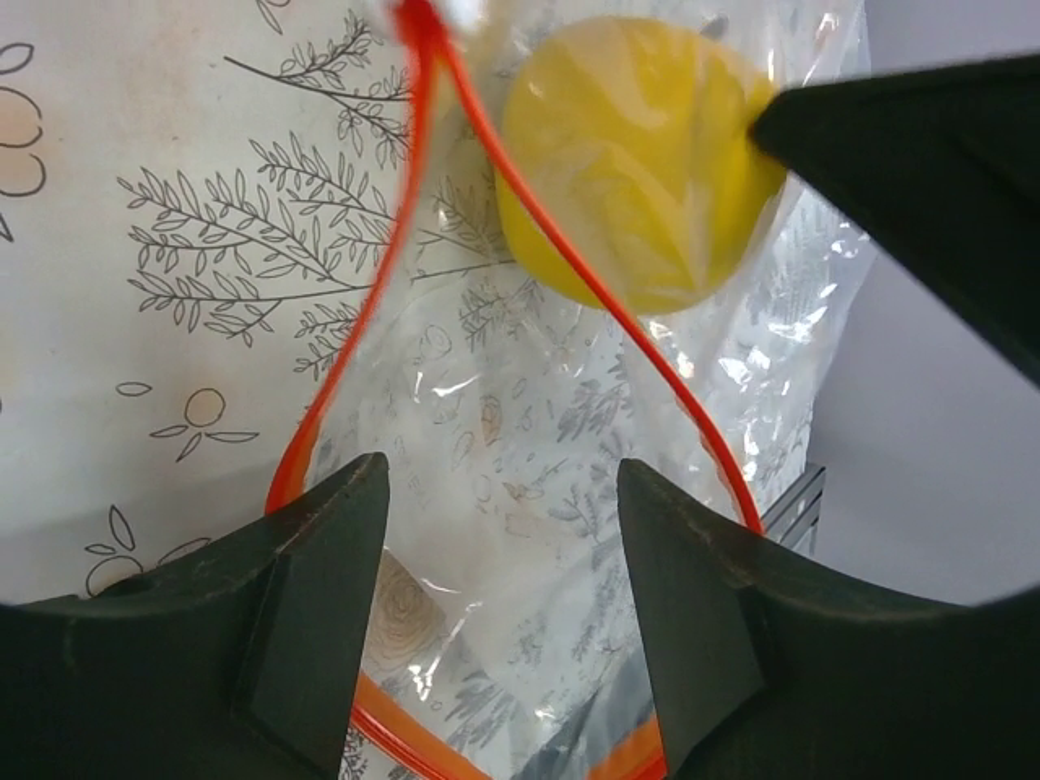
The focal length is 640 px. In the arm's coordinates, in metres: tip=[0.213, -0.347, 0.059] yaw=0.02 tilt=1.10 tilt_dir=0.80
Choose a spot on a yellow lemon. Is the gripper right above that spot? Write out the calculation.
Yellow lemon: at (629, 112)
Going straight down, the gripper lands at: (385, 445)
Gap right in the image ≈ 0.026 m
Gap up in the image ≈ 0.082 m
Image right, in the arm's axes = (cos(yaw), sin(yaw)) = (cos(0.02), sin(0.02)) = (1.000, 0.020)
Image up, in the arm's axes = (-sin(yaw), cos(yaw)) = (-0.020, 1.000)
Move = gap right * image right + gap up * image up = 0.026 * (1.000, 0.020) + 0.082 * (-0.020, 1.000) = (0.024, 0.083) m
New position = tip + move = (0.213, -0.347) + (0.024, 0.083) = (0.237, -0.264) m
Distance to move = sqrt(0.024^2 + 0.083^2) = 0.086 m
Lined up (within 0.02 m)? 0.086 >= 0.02, so no
